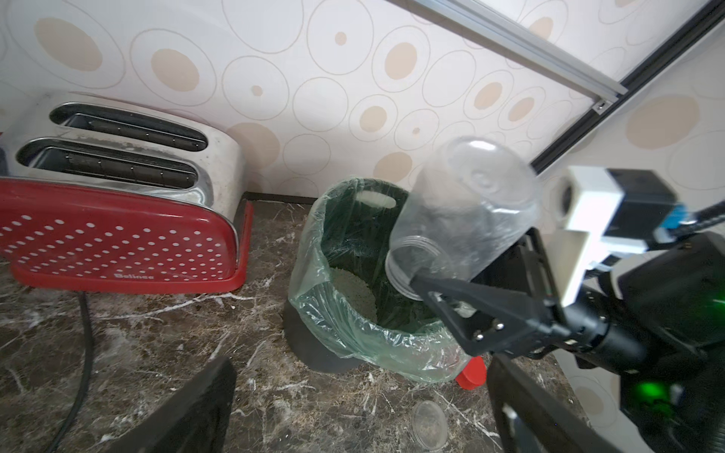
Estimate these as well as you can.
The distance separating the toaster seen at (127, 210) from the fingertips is 12 in.
